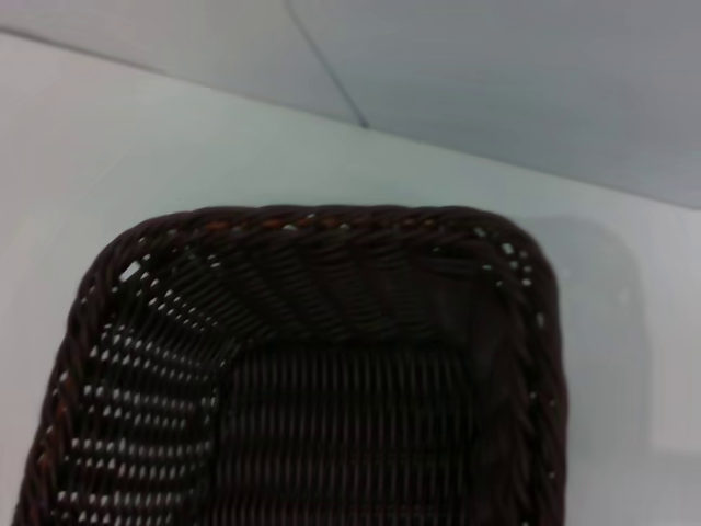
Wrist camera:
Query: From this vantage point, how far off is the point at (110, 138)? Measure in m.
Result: 0.474
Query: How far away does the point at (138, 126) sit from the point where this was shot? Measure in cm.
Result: 46.9
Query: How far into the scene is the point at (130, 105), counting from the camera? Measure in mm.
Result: 479
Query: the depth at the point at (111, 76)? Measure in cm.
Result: 49.6
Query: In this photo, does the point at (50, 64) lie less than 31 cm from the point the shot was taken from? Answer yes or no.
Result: no
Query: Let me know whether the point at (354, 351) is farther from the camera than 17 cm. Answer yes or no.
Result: yes
